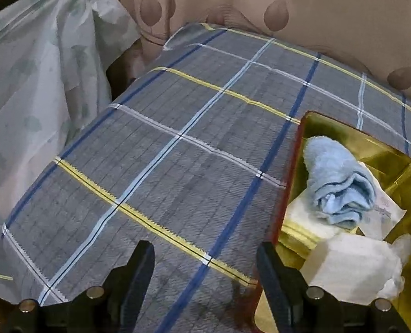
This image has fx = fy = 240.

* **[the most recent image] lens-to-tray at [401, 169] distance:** 24.1 centimeters
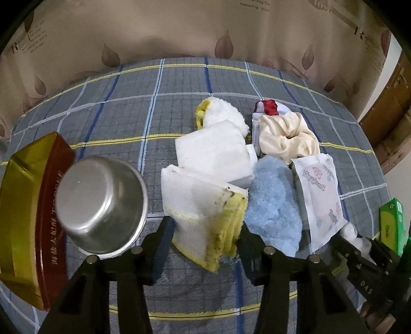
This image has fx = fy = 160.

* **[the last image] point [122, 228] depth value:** 13.4 centimeters
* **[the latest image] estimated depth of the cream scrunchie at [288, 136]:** 17.0 centimeters
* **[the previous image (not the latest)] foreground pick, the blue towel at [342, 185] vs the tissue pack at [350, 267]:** The tissue pack
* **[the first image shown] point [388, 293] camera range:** 14.0 centimeters
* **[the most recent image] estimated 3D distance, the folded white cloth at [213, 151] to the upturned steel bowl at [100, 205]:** 12.1 centimeters
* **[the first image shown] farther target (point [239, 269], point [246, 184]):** Point [246, 184]
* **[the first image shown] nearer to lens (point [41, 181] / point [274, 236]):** Point [274, 236]
